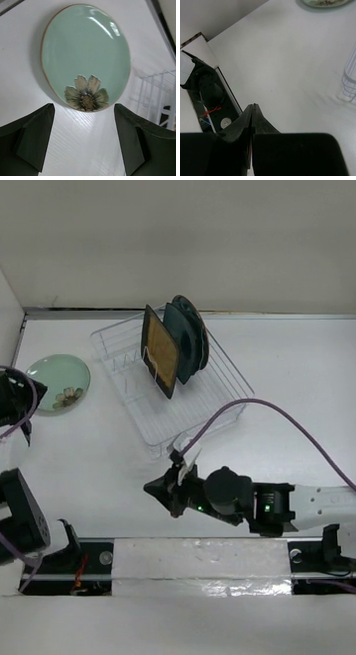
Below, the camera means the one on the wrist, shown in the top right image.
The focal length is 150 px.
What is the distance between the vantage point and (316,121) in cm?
31.5

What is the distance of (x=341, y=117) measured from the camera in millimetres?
306

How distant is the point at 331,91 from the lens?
33.4cm

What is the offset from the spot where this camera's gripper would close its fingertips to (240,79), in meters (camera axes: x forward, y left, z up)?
(0.263, 0.063, 0.044)

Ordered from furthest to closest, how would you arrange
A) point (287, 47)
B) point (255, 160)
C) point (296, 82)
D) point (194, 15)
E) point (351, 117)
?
point (194, 15), point (287, 47), point (296, 82), point (351, 117), point (255, 160)

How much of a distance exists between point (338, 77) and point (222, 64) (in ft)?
1.088

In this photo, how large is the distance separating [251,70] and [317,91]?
18.9 centimetres

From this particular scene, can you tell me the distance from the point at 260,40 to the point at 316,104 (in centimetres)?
26.4

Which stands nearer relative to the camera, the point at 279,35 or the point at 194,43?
the point at 279,35

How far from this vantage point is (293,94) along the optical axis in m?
0.354

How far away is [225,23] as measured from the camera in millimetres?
566

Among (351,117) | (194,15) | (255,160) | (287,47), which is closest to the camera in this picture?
(255,160)

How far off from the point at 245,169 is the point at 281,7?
0.540m

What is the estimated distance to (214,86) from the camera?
317 mm

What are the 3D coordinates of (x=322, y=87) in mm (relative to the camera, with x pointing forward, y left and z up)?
(345, -125, 2)

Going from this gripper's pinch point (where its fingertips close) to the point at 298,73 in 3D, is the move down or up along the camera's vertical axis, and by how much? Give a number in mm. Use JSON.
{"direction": "up", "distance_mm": 57}

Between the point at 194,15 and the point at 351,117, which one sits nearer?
the point at 351,117

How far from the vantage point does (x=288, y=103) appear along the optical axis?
347mm

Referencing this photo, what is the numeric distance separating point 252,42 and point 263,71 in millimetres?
125

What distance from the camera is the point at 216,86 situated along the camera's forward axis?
1.138ft

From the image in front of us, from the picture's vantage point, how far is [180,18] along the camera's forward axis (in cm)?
47.3

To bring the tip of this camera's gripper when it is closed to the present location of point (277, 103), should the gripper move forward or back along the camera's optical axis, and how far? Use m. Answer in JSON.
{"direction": "forward", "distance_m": 0.205}

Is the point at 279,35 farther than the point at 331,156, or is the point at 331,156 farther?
the point at 279,35

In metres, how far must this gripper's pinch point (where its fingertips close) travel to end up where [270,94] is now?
0.222

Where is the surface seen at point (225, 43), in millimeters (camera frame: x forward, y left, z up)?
(497, 148, 155)

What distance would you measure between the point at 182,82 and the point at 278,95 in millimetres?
215

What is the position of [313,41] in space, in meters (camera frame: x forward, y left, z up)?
(0.408, -0.125, 0.128)
